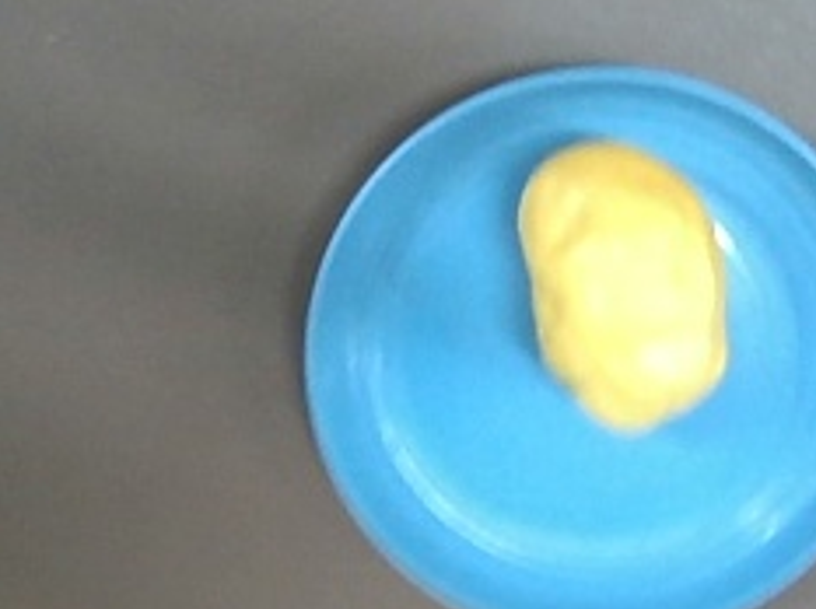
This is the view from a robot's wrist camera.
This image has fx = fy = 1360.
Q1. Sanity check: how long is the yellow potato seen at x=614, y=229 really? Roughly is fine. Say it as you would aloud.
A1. nine centimetres

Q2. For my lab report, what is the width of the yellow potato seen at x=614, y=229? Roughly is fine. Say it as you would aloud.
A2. six centimetres

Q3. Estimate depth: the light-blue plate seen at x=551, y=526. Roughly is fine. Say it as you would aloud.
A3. forty-eight centimetres

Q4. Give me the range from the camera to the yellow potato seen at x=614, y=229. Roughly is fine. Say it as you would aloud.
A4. forty-one centimetres

